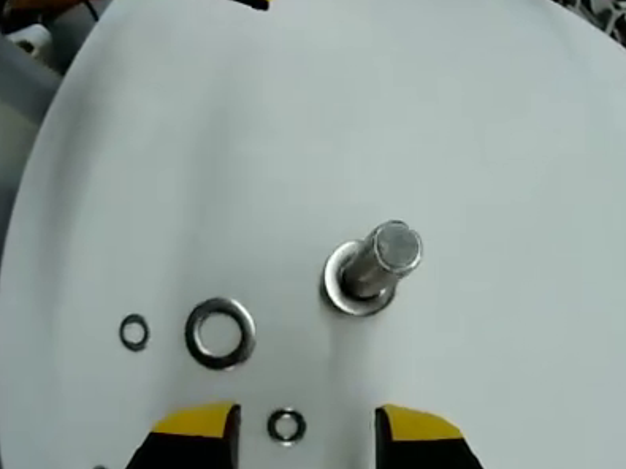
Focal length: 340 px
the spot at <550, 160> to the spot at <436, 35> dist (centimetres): 14
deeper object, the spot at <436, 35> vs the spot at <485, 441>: spot at <436, 35>
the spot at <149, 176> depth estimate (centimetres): 18
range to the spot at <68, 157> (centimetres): 18
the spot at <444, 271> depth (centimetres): 17
